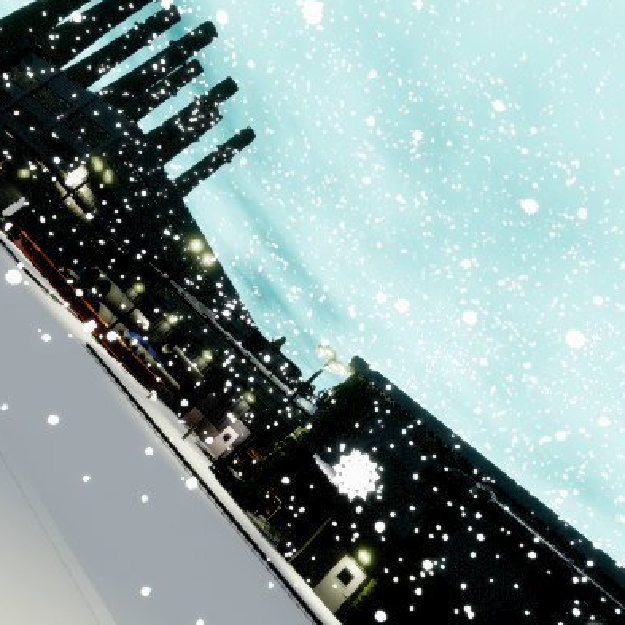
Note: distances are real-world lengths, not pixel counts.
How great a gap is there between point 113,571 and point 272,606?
9.16 metres

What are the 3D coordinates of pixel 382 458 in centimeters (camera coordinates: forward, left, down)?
(2700, -384, 809)

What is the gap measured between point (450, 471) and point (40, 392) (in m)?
18.7

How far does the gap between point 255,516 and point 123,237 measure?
114ft

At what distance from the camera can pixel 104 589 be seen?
24.2ft

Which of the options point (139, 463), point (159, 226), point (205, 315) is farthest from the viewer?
point (159, 226)

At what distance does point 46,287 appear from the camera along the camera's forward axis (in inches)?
1441

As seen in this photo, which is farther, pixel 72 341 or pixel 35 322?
pixel 72 341

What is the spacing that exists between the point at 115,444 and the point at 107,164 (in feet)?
131

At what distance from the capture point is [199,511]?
60.0ft

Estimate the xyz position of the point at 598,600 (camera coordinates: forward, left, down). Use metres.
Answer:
(19.56, -11.99, 12.06)

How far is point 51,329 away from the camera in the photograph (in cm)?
2435

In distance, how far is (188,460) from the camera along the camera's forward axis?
24.8 m

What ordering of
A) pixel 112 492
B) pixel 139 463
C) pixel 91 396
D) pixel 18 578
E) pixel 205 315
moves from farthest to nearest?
pixel 205 315 > pixel 91 396 > pixel 139 463 > pixel 112 492 > pixel 18 578

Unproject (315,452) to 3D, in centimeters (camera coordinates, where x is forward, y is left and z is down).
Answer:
(2744, -19, 782)

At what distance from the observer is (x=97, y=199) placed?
5041cm

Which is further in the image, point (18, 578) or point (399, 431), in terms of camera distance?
point (399, 431)

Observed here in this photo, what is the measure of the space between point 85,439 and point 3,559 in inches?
331

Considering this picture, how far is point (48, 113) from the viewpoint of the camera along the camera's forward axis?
54290mm

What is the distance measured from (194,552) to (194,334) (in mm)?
34479

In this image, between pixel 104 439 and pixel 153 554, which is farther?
pixel 104 439

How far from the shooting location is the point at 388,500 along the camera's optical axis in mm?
25641

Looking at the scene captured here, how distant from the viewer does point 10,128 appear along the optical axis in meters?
51.4
